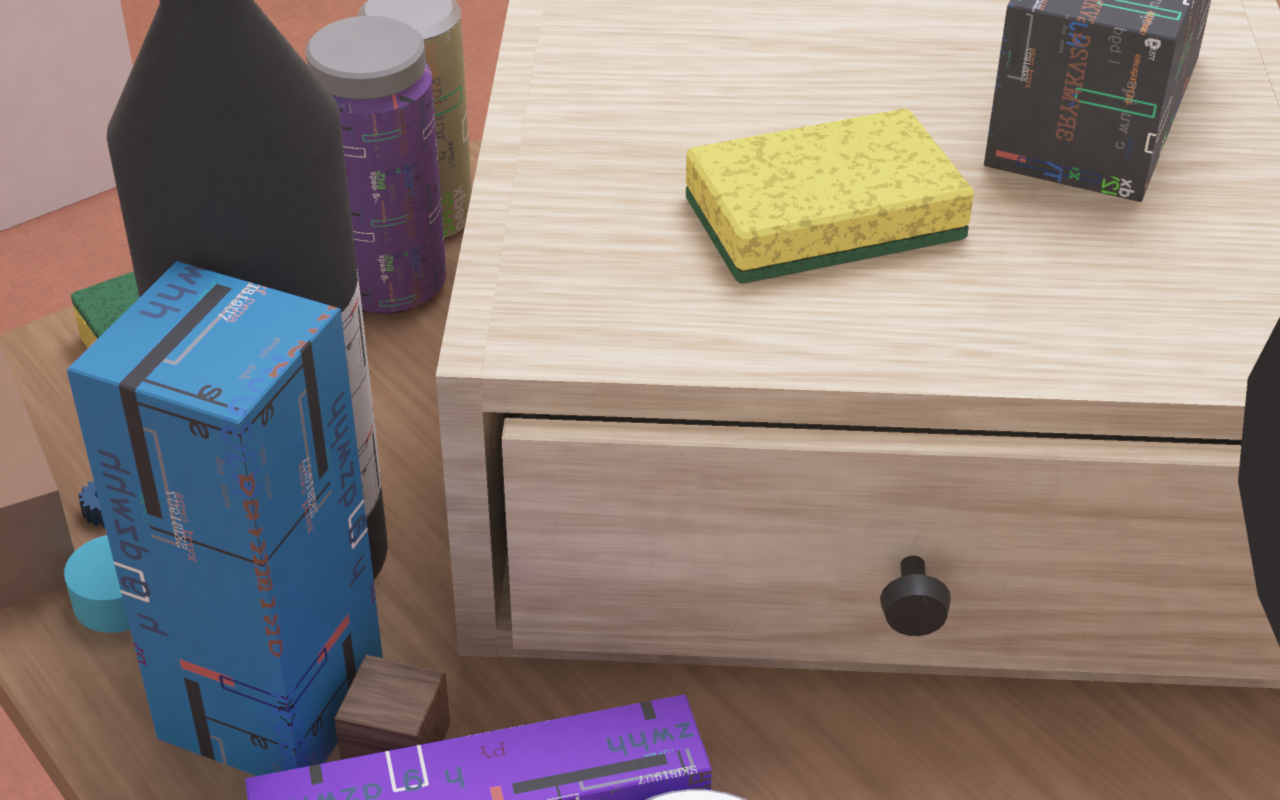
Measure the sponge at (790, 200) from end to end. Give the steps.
Actual span ≈ 10.8 cm
Edge pixels: (699, 219), (955, 168)
Span in the image = sqrt((955 - 699)^2 + (219 - 168)^2) = 261 px
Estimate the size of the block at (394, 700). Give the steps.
Actual span ≈ 4.4 cm
Edge pixels: (339, 709), (446, 693)
Span in the image = sqrt((446 - 339)^2 + (709 - 693)^2) = 108 px
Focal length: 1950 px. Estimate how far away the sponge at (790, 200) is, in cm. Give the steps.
Depth = focal length * actual span / span in the image = 1950 * 10.8 / 261 = 80.7 cm
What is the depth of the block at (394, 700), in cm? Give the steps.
Depth = focal length * actual span / span in the image = 1950 * 4.4 / 108 = 79.4 cm
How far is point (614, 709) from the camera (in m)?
0.79
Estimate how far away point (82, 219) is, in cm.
220.2
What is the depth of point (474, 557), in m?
0.81
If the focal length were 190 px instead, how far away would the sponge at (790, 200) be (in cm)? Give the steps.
Depth = focal length * actual span / span in the image = 190 * 10.8 / 261 = 7.9 cm
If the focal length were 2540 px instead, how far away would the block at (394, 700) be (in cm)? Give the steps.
Depth = focal length * actual span / span in the image = 2540 * 4.4 / 108 = 103.5 cm
